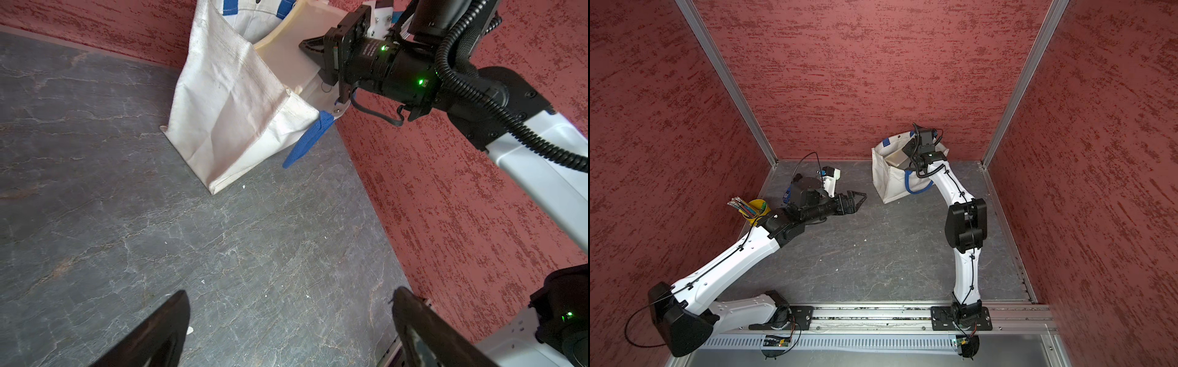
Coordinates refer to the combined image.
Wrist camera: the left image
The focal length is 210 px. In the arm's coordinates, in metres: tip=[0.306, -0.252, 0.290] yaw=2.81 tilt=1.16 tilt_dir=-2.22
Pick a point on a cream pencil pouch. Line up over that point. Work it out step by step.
Cream pencil pouch: at (286, 41)
Going straight down, the gripper lands at: (176, 318)
Offset right in the image ≈ 0.030 m
Offset up in the image ≈ 0.379 m
Image right, in the arm's axes = (cos(yaw), sin(yaw)) = (cos(2.81), sin(2.81)) = (-0.946, 0.326)
Image up, in the arm's axes = (-sin(yaw), cos(yaw)) = (-0.326, -0.946)
Move = offset right × image right + offset up × image up = 0.030 × (-0.946, 0.326) + 0.379 × (-0.326, -0.946) = (-0.152, -0.349) m
New position = tip + move = (0.306, -0.252) + (-0.152, -0.349) = (0.154, -0.601) m
Length of the move = √((-0.152)² + (-0.349)²) = 0.381 m
Lined up already (within 0.02 m)? 0.381 ≥ 0.02, so no
